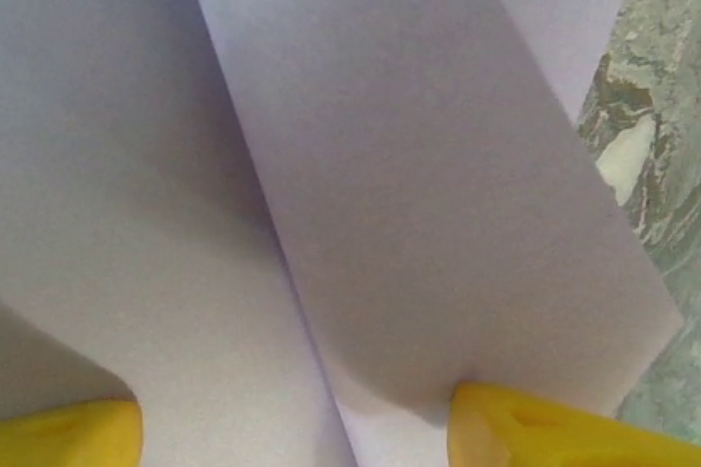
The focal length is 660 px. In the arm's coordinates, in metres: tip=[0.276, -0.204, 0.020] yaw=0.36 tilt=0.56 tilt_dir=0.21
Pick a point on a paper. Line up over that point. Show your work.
Paper: at (459, 245)
Going straight down, the gripper lands at: (253, 384)
Error right in the picture ≈ 0.025 m
Error up in the picture ≈ 0.024 m
Picture right, in the arm's axes = (cos(yaw), sin(yaw)) = (cos(0.36), sin(0.36)) = (0.936, 0.352)
Picture up, in the arm's axes = (-sin(yaw), cos(yaw)) = (-0.352, 0.936)
Move = error right × picture right + error up × picture up = 0.025 × (0.936, 0.352) + 0.024 × (-0.352, 0.936) = (0.015, 0.031) m
Goal = tip + move = (0.276, -0.204) + (0.015, 0.031) = (0.291, -0.173) m
Distance to move = √(0.015² + 0.031²) = 0.034 m
Already lined up (within 0.02 m)? 0.034 ≥ 0.02, so no
